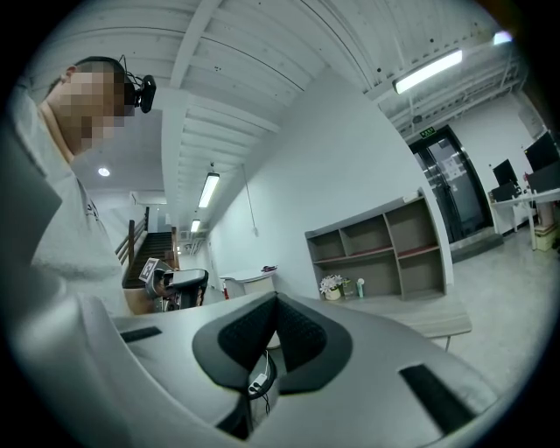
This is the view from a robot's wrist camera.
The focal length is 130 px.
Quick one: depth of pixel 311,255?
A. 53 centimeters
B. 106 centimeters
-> B. 106 centimeters
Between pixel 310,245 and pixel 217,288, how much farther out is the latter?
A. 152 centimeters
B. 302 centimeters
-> B. 302 centimeters
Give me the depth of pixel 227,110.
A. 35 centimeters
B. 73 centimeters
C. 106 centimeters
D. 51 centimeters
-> C. 106 centimeters
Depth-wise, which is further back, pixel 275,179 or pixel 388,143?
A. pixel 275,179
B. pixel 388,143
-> A. pixel 275,179
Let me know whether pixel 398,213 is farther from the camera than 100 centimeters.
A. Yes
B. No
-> B. No
